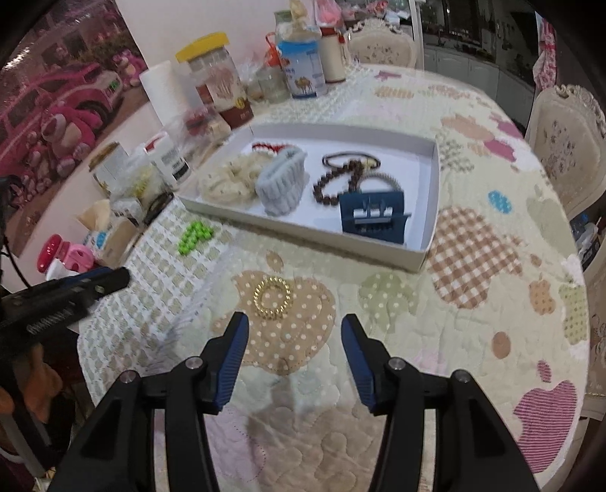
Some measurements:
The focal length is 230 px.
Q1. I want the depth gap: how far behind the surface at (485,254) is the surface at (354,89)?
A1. About 30.1 cm further away.

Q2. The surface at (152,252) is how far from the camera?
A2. 30.5 cm or so.

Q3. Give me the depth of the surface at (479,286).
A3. Roughly 17.2 cm from the viewpoint.

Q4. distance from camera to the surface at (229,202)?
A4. 29.4 cm.

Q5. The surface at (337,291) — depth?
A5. Somewhere near 20.9 cm.

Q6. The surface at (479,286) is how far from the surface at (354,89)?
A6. Roughly 57.6 cm in a straight line.

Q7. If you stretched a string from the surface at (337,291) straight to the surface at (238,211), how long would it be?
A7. 13.9 cm

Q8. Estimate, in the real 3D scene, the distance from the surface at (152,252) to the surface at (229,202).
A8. That's roughly 14.4 cm.

